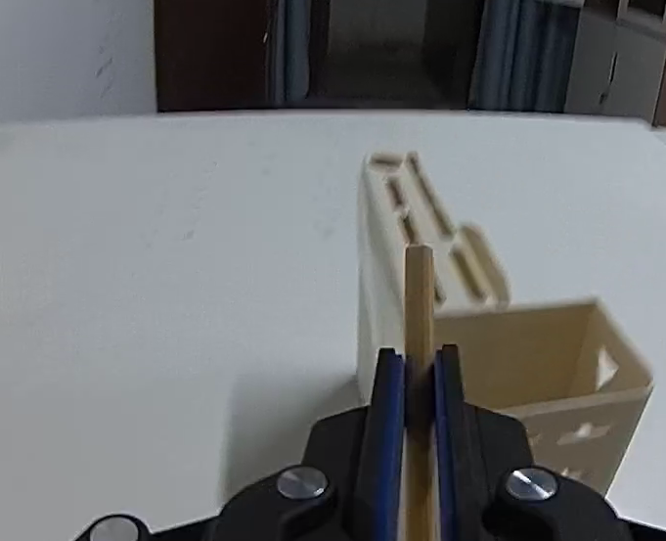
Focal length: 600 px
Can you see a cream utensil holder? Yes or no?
yes
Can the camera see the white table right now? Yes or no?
yes
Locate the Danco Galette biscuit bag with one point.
There isn't a Danco Galette biscuit bag in this view.
